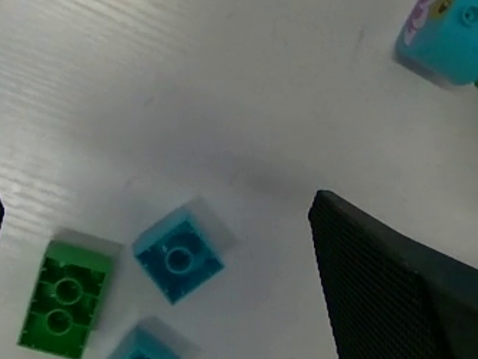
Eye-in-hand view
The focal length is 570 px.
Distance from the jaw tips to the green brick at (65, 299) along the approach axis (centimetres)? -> 2.5 centimeters
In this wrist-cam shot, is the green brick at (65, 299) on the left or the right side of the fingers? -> Left
